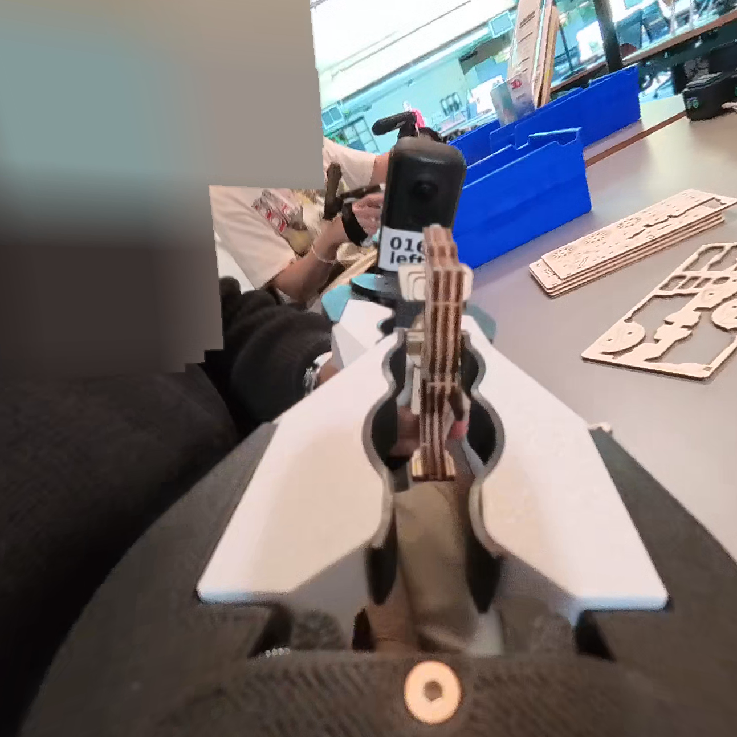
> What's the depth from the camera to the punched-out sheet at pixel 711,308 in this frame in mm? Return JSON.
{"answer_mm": 279}
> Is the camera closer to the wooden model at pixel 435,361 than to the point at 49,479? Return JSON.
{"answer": true}
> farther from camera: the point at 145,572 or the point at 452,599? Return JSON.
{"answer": "point at 452,599"}
